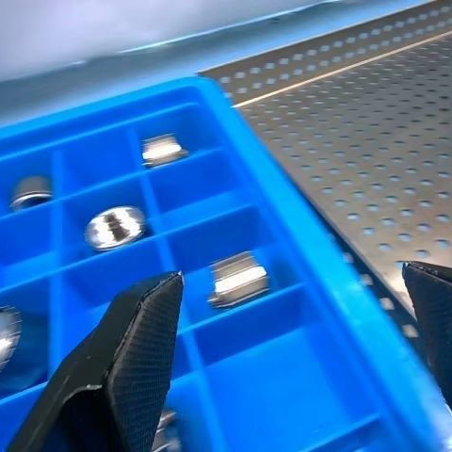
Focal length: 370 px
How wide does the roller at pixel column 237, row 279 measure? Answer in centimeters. 2.3cm
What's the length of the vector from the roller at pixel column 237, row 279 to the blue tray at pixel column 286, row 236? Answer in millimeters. 28mm
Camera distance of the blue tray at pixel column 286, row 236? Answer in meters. 0.158m
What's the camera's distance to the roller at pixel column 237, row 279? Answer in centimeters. 16.0cm
